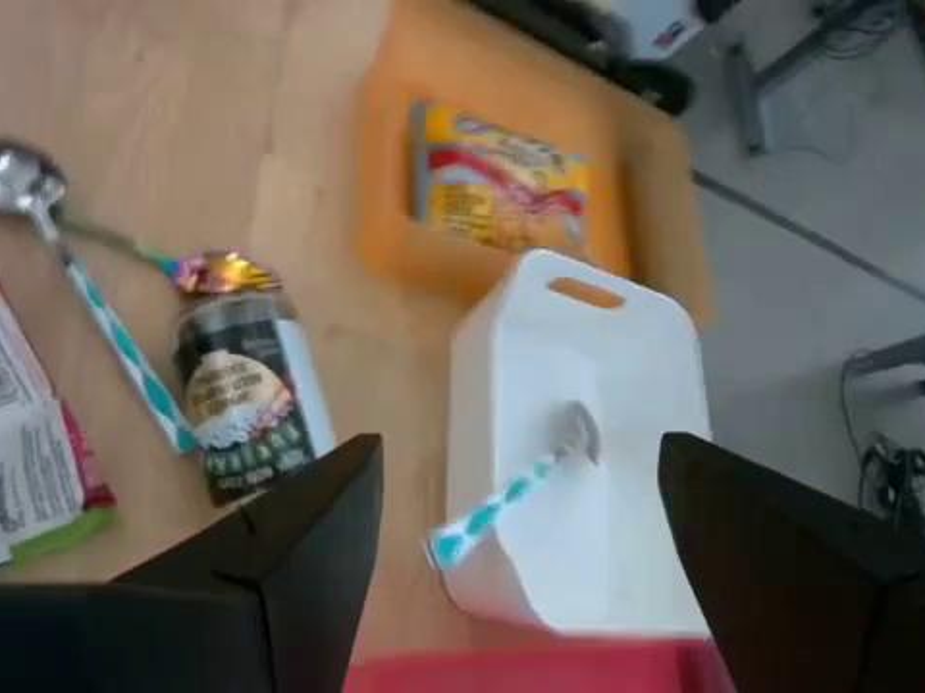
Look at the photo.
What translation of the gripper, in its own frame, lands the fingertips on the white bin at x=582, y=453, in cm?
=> Right 6.8 cm; down 14.9 cm; forward 25.9 cm.
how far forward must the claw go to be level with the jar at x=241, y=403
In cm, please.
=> 13.2 cm.
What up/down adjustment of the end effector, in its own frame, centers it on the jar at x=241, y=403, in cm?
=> Down 5.3 cm.
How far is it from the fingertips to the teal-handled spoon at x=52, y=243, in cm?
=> 27.0 cm.
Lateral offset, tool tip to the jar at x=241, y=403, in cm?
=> Left 9.9 cm.
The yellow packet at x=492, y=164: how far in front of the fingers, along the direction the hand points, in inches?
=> 12.4 in.
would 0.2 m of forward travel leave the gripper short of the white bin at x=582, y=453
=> Yes.
